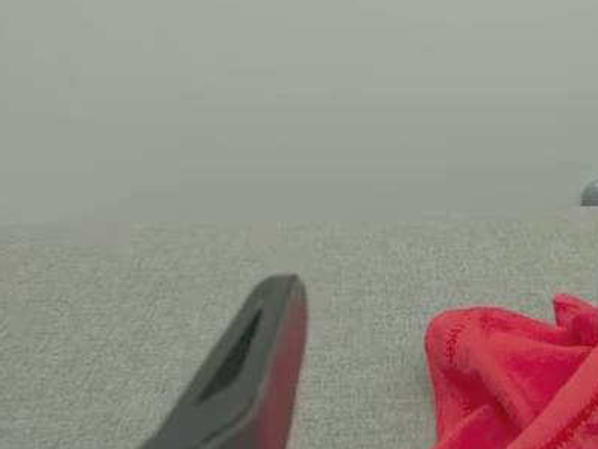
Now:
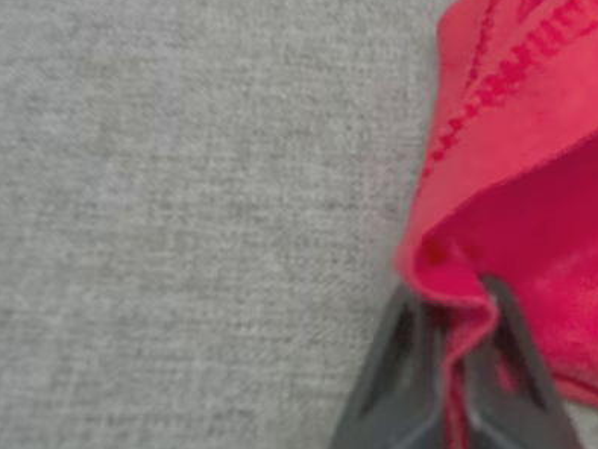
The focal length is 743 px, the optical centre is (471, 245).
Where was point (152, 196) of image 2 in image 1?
out of view
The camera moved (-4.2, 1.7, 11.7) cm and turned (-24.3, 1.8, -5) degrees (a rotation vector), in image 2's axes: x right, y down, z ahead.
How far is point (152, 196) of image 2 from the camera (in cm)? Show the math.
Same point in image 1: out of view, so can't triangulate
Depth ≈ 10.4 cm
